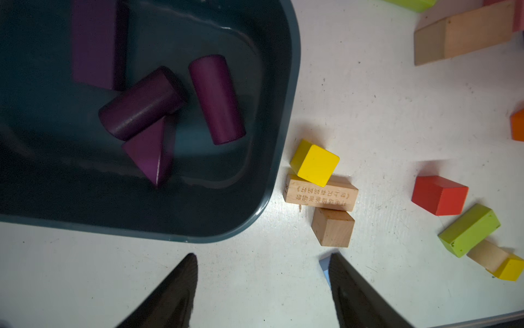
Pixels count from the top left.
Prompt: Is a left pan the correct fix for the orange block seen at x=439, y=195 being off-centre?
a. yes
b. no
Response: b.

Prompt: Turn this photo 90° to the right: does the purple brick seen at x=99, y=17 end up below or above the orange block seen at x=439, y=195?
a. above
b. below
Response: a.

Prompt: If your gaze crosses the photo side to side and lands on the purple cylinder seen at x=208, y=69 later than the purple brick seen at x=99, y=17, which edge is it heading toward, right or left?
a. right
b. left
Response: a.

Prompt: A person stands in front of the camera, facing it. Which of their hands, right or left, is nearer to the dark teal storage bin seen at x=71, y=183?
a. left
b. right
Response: b.

